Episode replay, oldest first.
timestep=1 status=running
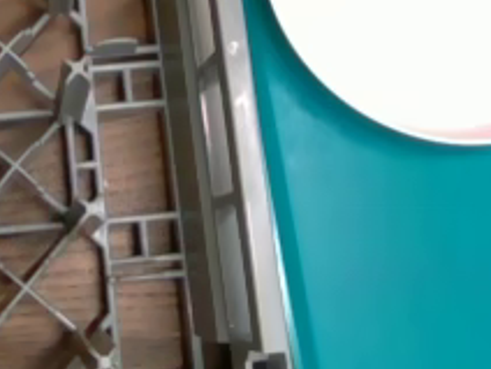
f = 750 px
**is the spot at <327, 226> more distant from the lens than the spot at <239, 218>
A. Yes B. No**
A.

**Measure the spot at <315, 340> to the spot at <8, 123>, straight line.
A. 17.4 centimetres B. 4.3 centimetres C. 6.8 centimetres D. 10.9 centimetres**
A.

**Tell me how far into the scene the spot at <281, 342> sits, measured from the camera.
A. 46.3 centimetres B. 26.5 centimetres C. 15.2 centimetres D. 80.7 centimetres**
B.

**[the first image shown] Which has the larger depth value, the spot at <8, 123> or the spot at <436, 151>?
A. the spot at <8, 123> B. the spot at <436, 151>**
B.

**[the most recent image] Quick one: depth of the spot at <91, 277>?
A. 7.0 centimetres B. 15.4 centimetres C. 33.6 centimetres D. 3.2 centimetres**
C.

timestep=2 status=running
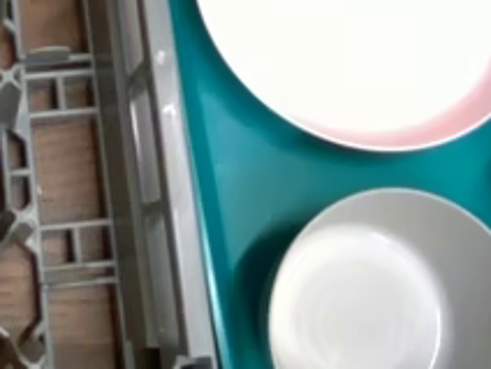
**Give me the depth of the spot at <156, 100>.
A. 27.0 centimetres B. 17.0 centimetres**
A.

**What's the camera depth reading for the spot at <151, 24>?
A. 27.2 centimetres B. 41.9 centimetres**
A.

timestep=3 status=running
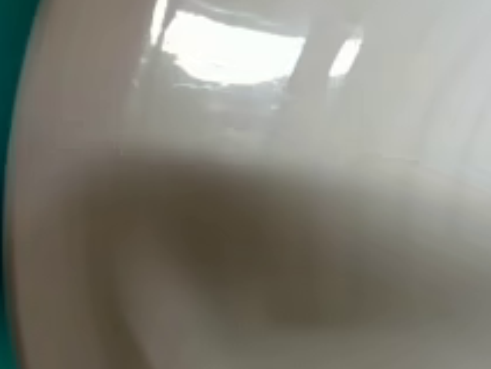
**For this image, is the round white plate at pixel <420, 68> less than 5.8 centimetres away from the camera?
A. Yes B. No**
B.

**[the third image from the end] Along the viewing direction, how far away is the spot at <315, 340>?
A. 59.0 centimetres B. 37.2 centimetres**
B.

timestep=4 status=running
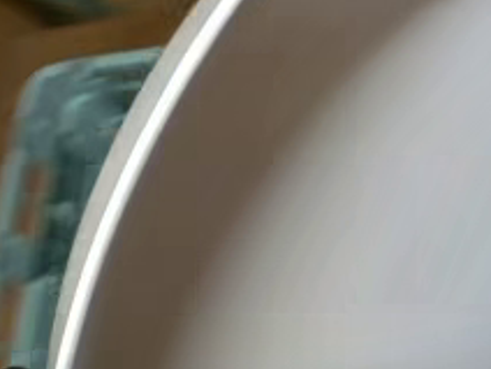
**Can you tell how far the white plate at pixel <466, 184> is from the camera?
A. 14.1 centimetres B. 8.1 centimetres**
A.

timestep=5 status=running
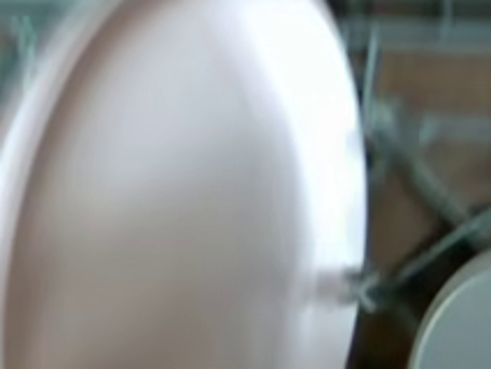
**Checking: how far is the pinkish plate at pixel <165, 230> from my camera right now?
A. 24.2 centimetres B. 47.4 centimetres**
A.

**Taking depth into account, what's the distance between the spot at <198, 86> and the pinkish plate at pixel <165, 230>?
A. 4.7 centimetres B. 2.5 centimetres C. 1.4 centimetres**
A.

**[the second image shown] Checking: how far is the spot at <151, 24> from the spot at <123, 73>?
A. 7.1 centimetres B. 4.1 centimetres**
B.

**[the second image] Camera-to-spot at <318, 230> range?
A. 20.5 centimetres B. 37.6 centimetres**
B.

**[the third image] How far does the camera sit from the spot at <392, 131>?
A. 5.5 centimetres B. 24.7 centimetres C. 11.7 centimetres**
C.

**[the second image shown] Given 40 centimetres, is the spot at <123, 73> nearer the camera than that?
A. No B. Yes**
B.

